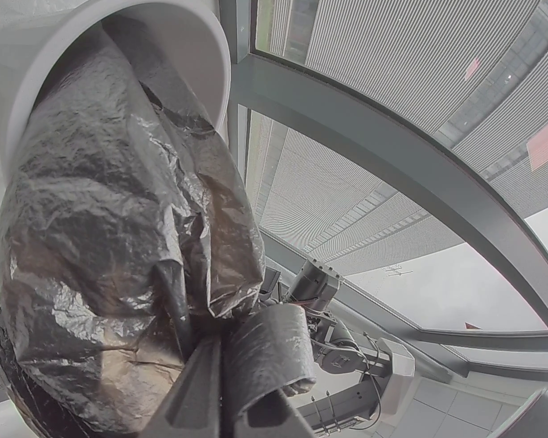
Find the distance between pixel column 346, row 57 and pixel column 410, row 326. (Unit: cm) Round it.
It's about 211 centimeters.
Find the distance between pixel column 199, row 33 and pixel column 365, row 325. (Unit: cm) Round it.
It's about 237 centimeters.
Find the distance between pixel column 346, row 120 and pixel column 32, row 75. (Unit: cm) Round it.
It's about 59 centimeters.
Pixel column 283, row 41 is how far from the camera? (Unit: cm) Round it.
Roughly 53 centimeters from the viewpoint.
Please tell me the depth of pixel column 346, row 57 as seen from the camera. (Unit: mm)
Depth: 504 millimeters.
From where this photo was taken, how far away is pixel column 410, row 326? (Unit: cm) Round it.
Roughly 182 centimeters from the viewpoint.
